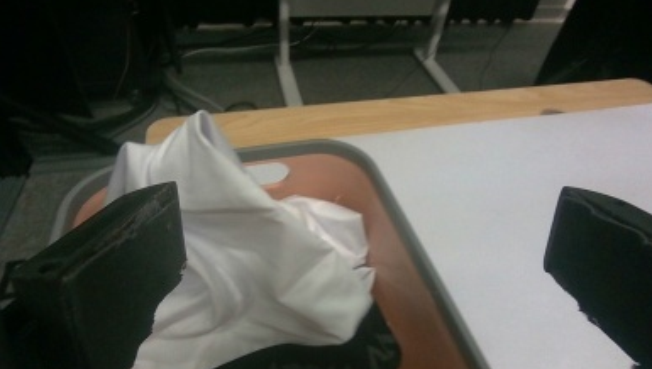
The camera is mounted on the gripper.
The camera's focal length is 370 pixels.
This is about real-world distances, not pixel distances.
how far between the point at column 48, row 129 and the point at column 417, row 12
156.3cm
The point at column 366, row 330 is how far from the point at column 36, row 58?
128.3cm
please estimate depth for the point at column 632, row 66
126.6cm
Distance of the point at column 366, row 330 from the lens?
18.9cm
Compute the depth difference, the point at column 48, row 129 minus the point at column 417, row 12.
-59.3cm
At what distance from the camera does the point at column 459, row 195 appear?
36.7cm
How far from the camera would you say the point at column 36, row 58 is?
105.0cm
